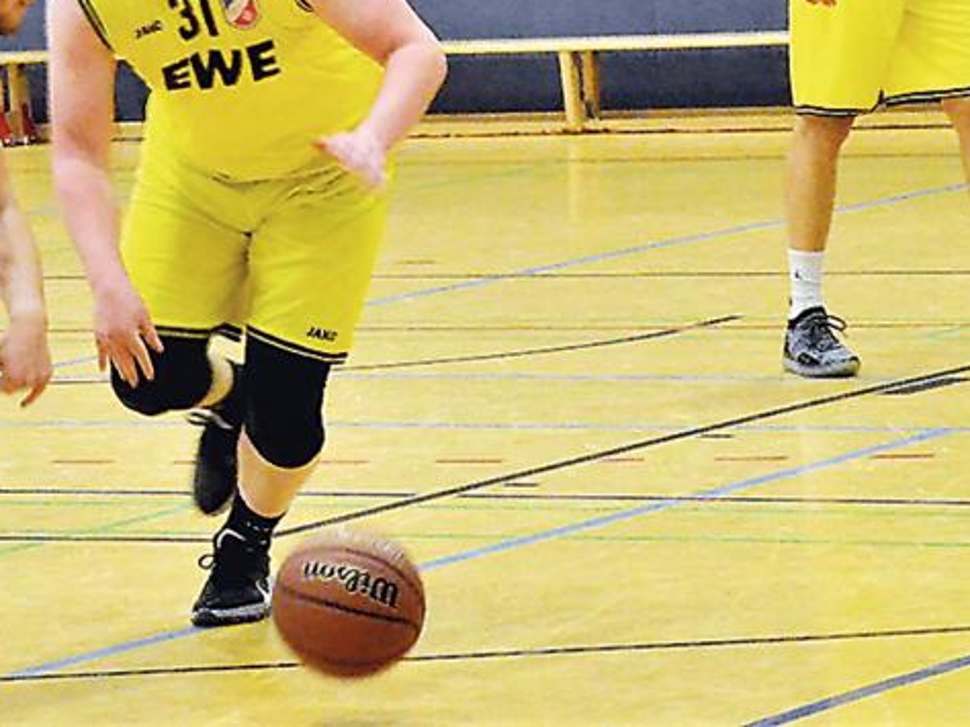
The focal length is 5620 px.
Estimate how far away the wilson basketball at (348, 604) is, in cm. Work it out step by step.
Endpoints: (269, 604), (427, 604)
Actual size ≈ 24.5 cm
Size in the image = 427 - 269 = 158 px
Distance from the camera = focal length · actual size / size in the image = 5620 · 24.5 / 158 = 871.5 cm
